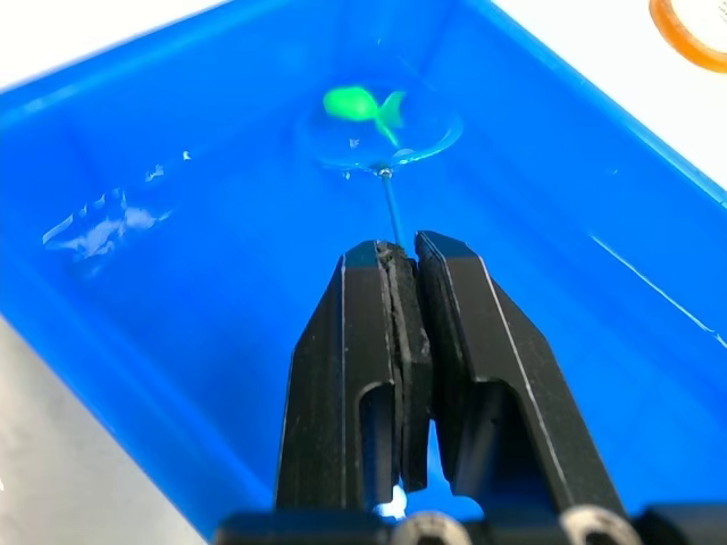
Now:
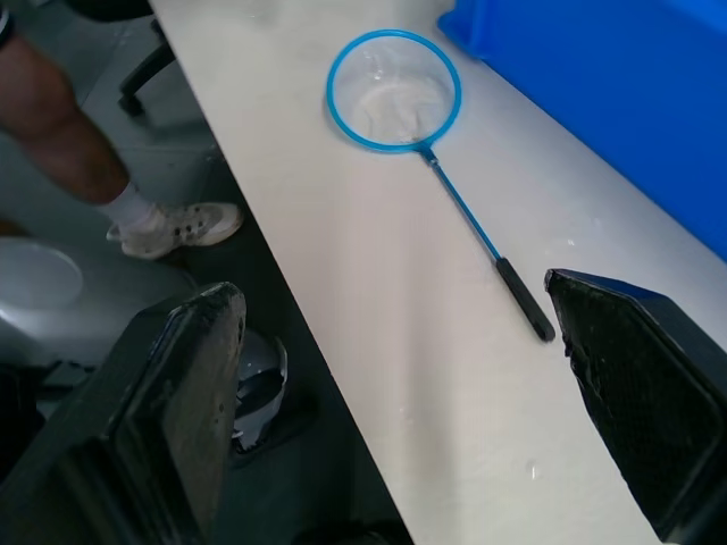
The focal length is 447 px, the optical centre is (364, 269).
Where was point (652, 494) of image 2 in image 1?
on the gripper
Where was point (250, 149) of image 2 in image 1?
out of view
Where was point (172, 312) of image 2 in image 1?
on the gripper
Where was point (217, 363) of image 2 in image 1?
on the gripper
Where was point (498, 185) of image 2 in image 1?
out of view
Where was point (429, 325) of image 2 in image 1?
out of view
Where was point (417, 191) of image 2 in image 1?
out of view
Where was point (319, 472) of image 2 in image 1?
out of view
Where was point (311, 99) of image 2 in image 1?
out of view
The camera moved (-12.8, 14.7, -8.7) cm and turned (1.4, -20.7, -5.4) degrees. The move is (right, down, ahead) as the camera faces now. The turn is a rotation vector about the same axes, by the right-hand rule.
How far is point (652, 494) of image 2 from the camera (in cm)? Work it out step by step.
Match in image 1: it moves with the camera, so can't triangulate
Depth by eye ≈ 7.0 cm
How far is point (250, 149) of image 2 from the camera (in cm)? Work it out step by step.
Match in image 1: out of view, so can't triangulate
Depth by eye ≈ 27.1 cm
